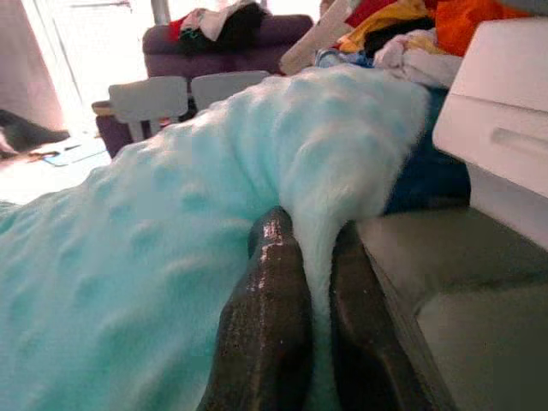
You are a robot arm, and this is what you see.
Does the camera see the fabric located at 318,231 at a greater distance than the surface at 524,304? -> Nope
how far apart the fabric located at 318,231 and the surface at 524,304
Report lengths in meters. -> 0.474 meters
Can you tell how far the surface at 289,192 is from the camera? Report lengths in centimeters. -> 9.1 centimeters
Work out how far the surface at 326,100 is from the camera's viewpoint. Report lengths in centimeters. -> 11.4 centimeters
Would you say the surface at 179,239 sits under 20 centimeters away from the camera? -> Yep
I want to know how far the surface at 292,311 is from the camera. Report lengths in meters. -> 0.060 meters
